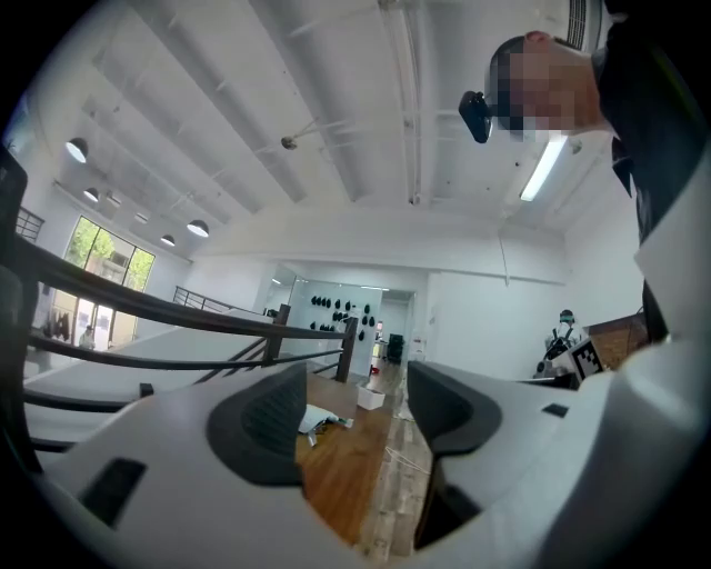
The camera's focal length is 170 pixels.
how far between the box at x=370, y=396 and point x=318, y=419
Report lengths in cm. Close to 32.3 cm.
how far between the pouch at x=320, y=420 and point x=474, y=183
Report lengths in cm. Close to 327.6 cm.
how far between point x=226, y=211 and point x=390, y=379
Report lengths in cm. Close to 661.2 cm.
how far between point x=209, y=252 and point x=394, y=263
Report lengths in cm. Close to 551.8 cm.
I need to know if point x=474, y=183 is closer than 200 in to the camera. Yes.
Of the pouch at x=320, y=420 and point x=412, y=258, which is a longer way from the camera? Point x=412, y=258 is deeper.
